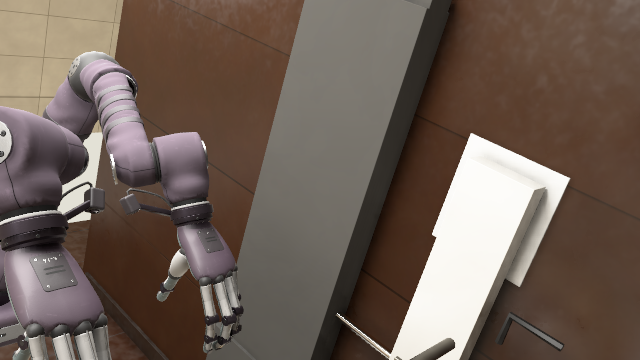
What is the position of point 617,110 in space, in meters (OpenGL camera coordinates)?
(0.645, 0.151, -1.293)

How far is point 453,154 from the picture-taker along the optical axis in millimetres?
1565

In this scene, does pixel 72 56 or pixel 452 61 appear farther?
pixel 72 56

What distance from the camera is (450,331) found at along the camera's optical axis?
60.24 inches

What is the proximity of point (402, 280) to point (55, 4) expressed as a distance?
354.5cm

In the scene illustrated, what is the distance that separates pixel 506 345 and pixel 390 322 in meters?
0.357

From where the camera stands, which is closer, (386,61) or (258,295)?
(386,61)

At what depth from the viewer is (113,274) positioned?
9.192 ft

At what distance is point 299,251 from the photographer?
1806mm

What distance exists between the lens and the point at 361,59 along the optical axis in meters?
1.584

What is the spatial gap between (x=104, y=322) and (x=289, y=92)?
4.145 ft

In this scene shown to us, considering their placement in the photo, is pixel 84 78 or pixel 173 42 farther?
pixel 173 42

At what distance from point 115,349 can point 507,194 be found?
77.47 inches

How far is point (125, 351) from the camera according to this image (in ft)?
8.679

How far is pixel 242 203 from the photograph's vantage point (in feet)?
7.027

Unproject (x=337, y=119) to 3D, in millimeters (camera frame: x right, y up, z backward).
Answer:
(49, 168, -1658)

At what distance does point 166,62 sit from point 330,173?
102.7cm

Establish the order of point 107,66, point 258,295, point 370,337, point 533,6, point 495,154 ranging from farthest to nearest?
point 258,295 > point 370,337 > point 495,154 > point 533,6 > point 107,66

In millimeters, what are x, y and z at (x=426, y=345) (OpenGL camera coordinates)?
(283, -439, -1583)

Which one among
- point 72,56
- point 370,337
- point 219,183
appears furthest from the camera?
point 72,56

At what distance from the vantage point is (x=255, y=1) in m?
1.999

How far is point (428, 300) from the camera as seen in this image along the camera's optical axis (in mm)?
1565

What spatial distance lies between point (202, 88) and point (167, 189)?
4.592 ft
